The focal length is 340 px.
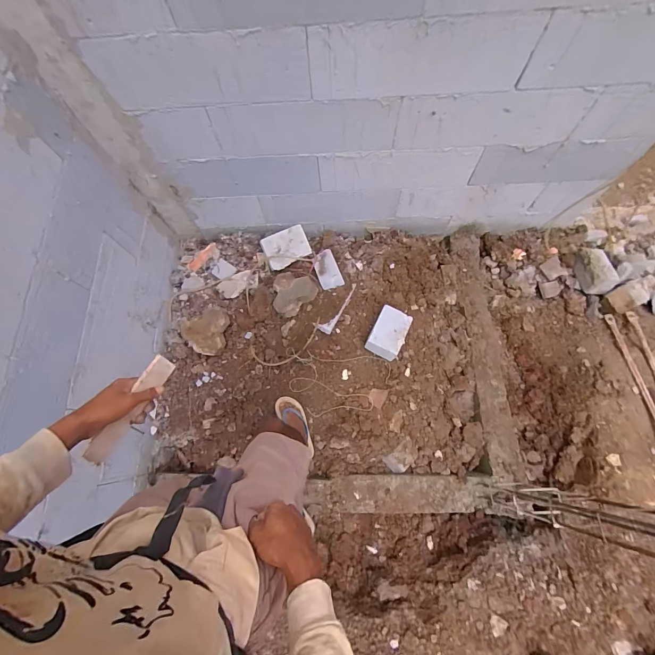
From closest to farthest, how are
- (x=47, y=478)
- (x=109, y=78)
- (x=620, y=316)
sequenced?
(x=47, y=478), (x=109, y=78), (x=620, y=316)

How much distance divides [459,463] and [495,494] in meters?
0.164

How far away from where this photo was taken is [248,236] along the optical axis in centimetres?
164.1

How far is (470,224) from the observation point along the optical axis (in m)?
1.617

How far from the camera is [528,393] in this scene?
1448 millimetres

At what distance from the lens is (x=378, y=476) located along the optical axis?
1.388 m

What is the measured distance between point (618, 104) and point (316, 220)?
109.4 cm

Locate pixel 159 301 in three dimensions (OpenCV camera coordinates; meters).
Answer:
(-0.746, -0.117, 1.498)

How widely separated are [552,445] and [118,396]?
1.511 m

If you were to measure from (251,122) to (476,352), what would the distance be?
50.11 inches

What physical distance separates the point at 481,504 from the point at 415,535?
0.931ft

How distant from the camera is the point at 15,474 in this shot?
1.445 feet

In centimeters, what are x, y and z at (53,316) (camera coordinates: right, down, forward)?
(-77.1, -3.2, 95.2)

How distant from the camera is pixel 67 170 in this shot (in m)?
1.009

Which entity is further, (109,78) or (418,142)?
(418,142)

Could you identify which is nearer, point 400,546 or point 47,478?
point 47,478

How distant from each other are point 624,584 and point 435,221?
147.5cm

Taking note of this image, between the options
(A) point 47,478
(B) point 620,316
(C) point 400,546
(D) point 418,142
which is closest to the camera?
(A) point 47,478

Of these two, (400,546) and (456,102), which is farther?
(400,546)

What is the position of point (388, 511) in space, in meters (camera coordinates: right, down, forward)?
(0.243, 0.726, 1.335)

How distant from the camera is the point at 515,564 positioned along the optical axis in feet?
3.770

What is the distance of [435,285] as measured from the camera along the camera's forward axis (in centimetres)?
162.2

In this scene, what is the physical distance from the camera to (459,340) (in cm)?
154.5
